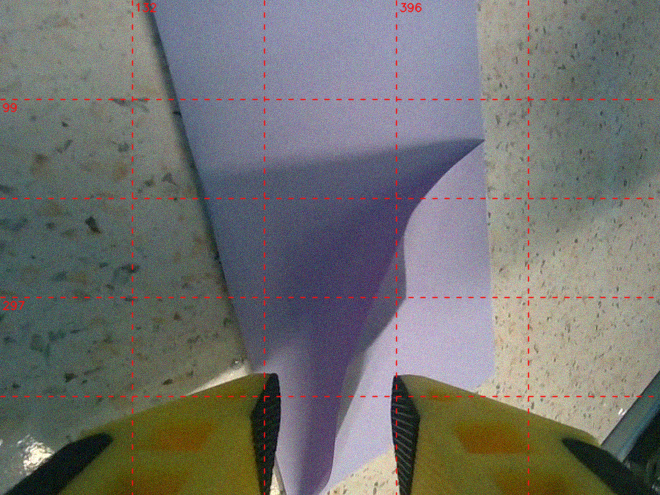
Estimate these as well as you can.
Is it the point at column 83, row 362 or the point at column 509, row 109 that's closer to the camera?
the point at column 83, row 362

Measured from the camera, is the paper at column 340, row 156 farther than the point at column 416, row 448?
yes

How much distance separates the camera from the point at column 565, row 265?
18.2 cm

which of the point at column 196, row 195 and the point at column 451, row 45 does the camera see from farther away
the point at column 451, row 45

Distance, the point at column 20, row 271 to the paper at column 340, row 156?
7.7 cm

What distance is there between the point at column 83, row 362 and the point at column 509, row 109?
14.9 cm

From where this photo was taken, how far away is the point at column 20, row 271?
7.6 cm

